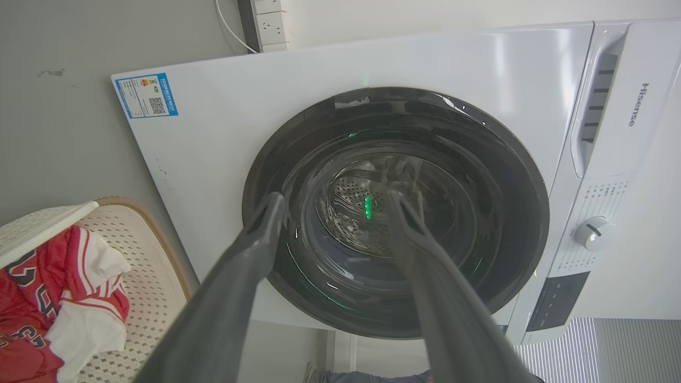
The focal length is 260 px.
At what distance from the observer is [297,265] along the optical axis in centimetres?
52.1

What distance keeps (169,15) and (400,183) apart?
2.245ft

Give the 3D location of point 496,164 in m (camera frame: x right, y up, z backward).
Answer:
(0.218, 0.024, -0.363)

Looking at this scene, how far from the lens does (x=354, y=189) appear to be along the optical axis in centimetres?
49.3

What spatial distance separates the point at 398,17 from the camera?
0.881 m

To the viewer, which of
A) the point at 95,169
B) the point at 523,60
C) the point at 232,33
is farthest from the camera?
the point at 232,33

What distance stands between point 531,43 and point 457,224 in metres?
0.284

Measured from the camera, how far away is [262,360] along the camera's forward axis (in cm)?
94.8

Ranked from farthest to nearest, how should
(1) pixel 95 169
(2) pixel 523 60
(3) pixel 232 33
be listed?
(3) pixel 232 33
(1) pixel 95 169
(2) pixel 523 60

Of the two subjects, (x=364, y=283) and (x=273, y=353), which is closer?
(x=364, y=283)

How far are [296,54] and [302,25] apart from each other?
27.22 inches

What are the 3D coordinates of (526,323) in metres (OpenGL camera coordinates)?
(0.396, -0.303, -0.540)

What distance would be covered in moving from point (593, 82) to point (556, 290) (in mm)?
394

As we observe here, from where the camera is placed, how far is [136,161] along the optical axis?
0.528 metres

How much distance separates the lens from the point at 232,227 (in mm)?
545

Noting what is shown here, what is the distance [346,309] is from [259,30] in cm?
97.5

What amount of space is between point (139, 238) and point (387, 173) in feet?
1.377

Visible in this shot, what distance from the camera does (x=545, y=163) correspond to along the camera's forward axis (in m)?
0.380

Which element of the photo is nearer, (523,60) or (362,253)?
(523,60)

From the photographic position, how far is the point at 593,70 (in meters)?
0.318

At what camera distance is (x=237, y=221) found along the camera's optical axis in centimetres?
53.5

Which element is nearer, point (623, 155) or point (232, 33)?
point (623, 155)

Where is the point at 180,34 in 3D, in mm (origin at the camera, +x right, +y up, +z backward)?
(-413, 377, -651)
